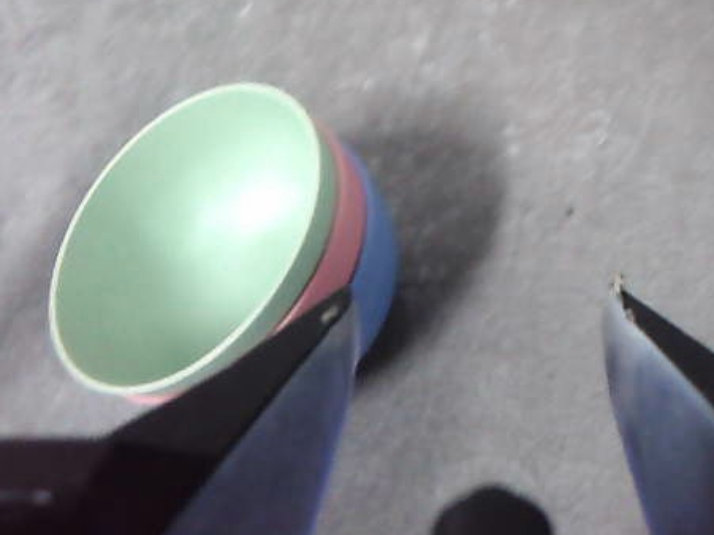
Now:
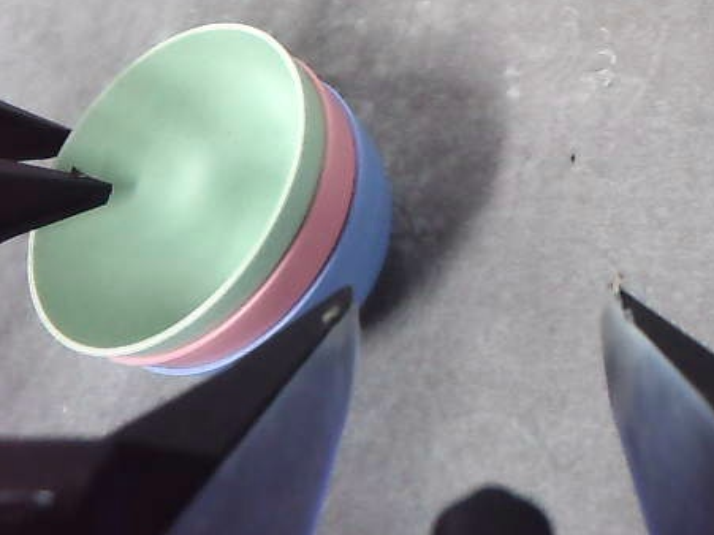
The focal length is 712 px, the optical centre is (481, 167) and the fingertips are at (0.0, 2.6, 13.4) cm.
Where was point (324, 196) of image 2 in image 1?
[337, 241]
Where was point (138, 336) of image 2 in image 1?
[156, 375]
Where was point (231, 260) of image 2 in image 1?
[247, 304]
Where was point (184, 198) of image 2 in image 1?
[201, 248]
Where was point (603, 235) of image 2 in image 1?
[600, 284]
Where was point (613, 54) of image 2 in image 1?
[607, 115]
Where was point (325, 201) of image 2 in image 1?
[337, 247]
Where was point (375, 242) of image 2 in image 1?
[382, 290]
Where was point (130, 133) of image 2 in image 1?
[151, 184]
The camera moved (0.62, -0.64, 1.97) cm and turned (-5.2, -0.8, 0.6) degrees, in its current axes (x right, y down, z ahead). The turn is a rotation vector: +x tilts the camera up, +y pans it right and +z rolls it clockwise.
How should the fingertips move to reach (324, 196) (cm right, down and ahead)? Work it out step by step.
Same point in image 1: (337, 241)
Lens distortion: small
Without the rotation = (337, 241) rotated by (5.2, 0.8, -0.6) degrees = (349, 177)
Disparity in x = 349 - 324 = 25 px
Pixels from centre = 349 - 481 = -132 px
Depth = (focal length * move right - pixels from centre * move ahead) / disparity = (712 * 0.62 - (-132) * 1.97) / 25 = (441.44 - (-260.04)) / 25 = 701.48 / 25 = 28.1 cm
Right of the camera = (x - centre x) * depth / focal length = (324 - 481) * 28.1 / 712 = -6.2 cm
Down from the camera = (y - centre y) * depth / focal length = (196 - 167) * 28.1 / 712 = 1.1 cm
From the fingertips = (right, down, depth) - fingertips = (-6.2, 1.1, 28.1) - (0.0, 2.6, 13.4) = (-6.2, -1.5, 14.7) cm
Between the fingers? no
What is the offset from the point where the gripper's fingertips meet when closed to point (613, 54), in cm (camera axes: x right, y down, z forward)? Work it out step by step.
Same point in image 1: (607, 115)
Lens distortion: small
Without the rotation = (607, 115) rotated by (5.2, 0.8, -0.6) degrees = (618, 48)
Disparity in y = 48 - 54 = -6 px, too small to triangulate
Depth by eye: about 35.8 cm
Right of the camera = (x - centre x) * depth / focal length = (613 - 481) * 35.8 / 712 = 6.6 cm
Down from the camera = (y - centre y) * depth / focal length = (54 - 167) * 35.8 / 712 = -5.7 cm
From the fingertips = (right, down, depth) - fingertips = (6.6, -5.7, 35.8) - (0.0, 2.6, 13.4) = (6.6, -8.3, 22.4) cm
Between the fingers? no
